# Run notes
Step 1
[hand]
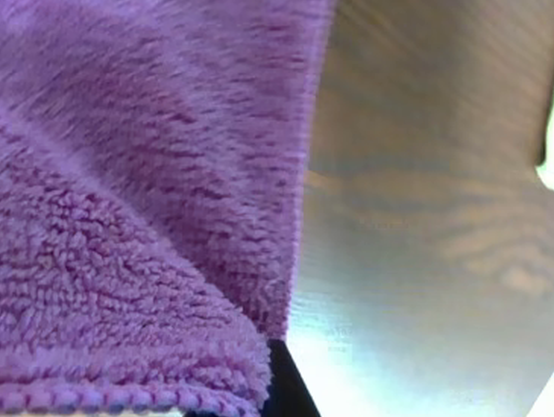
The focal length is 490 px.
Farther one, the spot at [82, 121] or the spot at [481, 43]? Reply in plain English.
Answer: The spot at [481, 43] is deeper.
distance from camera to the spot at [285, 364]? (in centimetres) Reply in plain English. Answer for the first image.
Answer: Somewhere near 8.3 centimetres.
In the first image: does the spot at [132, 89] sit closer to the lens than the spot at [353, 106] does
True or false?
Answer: True
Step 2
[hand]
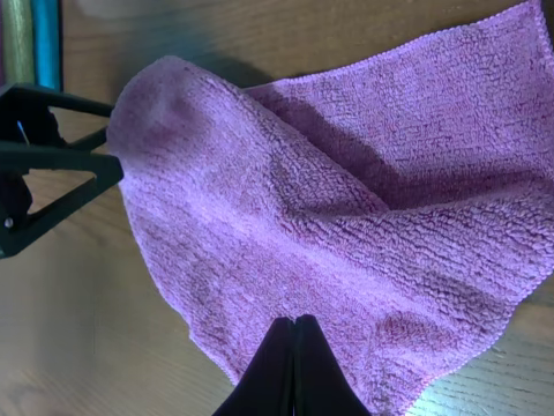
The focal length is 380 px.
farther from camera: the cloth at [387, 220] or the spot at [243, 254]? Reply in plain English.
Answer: The spot at [243, 254] sits farther back.
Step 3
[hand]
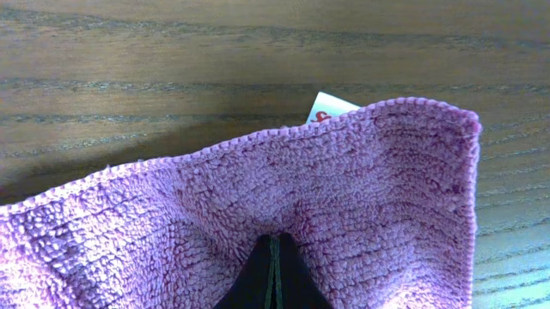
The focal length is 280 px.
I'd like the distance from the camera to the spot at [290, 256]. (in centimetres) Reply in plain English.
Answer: That's 7.5 centimetres.
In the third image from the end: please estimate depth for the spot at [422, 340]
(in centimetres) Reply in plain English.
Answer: Roughly 36.9 centimetres.
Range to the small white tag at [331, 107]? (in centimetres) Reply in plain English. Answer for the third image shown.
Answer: Maybe 9.8 centimetres.
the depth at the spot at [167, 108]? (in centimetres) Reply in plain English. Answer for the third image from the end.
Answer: Looks like 15.9 centimetres.
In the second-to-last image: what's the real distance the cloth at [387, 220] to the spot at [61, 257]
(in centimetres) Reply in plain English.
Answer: Approximately 37.2 centimetres.
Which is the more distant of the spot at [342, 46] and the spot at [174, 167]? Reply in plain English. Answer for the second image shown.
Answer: The spot at [174, 167] is more distant.
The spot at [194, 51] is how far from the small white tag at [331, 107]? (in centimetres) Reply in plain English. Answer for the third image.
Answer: That's roughly 5.0 centimetres.
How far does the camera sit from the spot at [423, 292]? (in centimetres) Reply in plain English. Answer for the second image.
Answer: Roughly 16.3 centimetres.
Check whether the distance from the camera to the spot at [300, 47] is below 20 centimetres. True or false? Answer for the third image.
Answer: True
